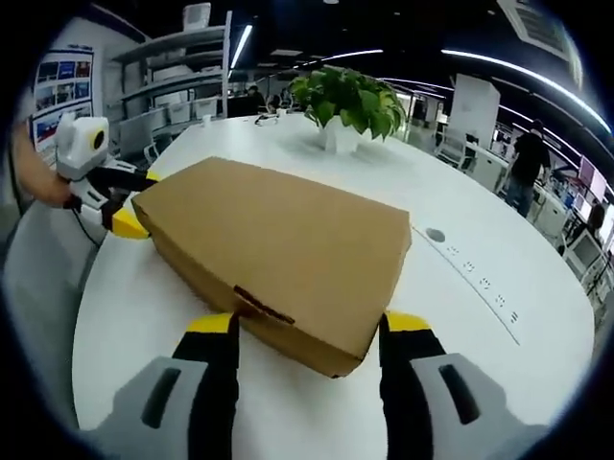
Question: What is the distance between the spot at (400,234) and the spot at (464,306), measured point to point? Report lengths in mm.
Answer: 166 mm

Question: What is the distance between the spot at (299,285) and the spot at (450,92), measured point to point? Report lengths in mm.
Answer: 6366 mm

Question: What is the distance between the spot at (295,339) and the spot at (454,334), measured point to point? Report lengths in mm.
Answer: 194 mm

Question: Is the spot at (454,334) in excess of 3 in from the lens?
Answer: yep

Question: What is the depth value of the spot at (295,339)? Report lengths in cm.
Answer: 10.2 cm

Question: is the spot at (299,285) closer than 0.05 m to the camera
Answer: nope

